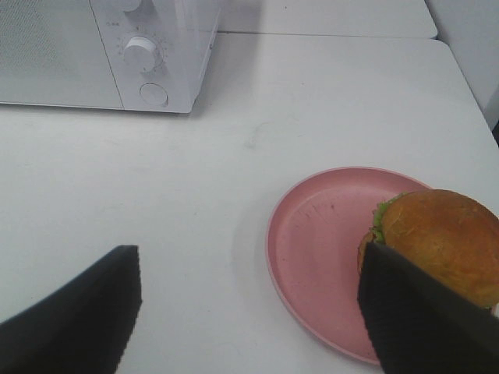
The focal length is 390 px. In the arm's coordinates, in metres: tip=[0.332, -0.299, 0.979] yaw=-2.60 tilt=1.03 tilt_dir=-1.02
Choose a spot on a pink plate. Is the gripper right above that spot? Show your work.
Pink plate: at (319, 241)
Spot straight below the gripper: below the image
Gap right in the image: about 0.077 m
Gap up in the image: about 0.143 m
Image right, in the arm's axes = (cos(yaw), sin(yaw)) = (cos(-2.60), sin(-2.60)) = (-0.857, -0.516)
Image up, in the arm's axes = (-sin(yaw), cos(yaw)) = (0.516, -0.857)
Move = gap right * image right + gap up * image up = 0.077 * (-0.857, -0.516) + 0.143 * (0.516, -0.857) = (0.008, -0.162) m
New position = tip + move = (0.332, -0.299) + (0.008, -0.162) = (0.340, -0.461) m
Length of the move = sqrt(0.008^2 + (-0.162)^2) = 0.162 m
Lined up (within 0.02 m)? 0.162 >= 0.02, so no
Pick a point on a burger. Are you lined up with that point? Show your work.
Burger: at (440, 233)
Spot straight below the gripper: below the image
Gap right in the image: about 0.147 m
Gap up in the image: about 0.095 m
Image right, in the arm's axes = (cos(yaw), sin(yaw)) = (cos(-2.60), sin(-2.60)) = (-0.857, -0.516)
Image up, in the arm's axes = (-sin(yaw), cos(yaw)) = (0.516, -0.857)
Move = gap right * image right + gap up * image up = 0.147 * (-0.857, -0.516) + 0.095 * (0.516, -0.857) = (-0.077, -0.157) m
New position = tip + move = (0.332, -0.299) + (-0.077, -0.157) = (0.255, -0.456) m
Length of the move = sqrt((-0.077)^2 + (-0.157)^2) = 0.175 m
Lined up (within 0.02 m)? 0.175 >= 0.02, so no
